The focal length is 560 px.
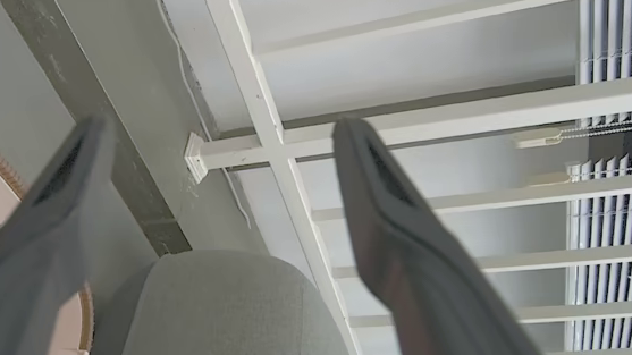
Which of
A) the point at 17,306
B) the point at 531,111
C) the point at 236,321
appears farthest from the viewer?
the point at 531,111

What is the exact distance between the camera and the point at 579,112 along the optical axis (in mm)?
943

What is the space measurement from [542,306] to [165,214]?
0.923m

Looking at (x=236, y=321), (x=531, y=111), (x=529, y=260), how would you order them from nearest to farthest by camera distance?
(x=236, y=321) < (x=531, y=111) < (x=529, y=260)

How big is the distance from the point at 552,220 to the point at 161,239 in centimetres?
78.0

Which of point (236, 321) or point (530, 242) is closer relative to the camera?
point (236, 321)

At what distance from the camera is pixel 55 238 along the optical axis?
0.076 metres

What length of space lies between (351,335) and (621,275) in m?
0.564

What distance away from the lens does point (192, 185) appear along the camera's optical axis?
1016 millimetres

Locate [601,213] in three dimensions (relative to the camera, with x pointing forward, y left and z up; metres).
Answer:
(1.167, -0.525, -0.062)

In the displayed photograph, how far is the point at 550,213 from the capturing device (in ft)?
4.005

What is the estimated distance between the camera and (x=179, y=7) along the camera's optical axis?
101.3cm

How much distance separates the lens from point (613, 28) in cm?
89.3

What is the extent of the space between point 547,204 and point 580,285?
0.216m

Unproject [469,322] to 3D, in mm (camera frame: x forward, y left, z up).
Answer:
(74, -18, -17)

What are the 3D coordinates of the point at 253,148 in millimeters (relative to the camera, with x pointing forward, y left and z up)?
(994, 110, 52)

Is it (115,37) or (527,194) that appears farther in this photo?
(527,194)

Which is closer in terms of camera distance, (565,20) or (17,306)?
(17,306)

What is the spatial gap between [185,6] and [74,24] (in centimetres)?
36.6

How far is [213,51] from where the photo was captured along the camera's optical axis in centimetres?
108.2

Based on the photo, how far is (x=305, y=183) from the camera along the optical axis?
4.185ft

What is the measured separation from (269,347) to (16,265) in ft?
2.007

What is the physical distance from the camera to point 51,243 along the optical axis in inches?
2.97
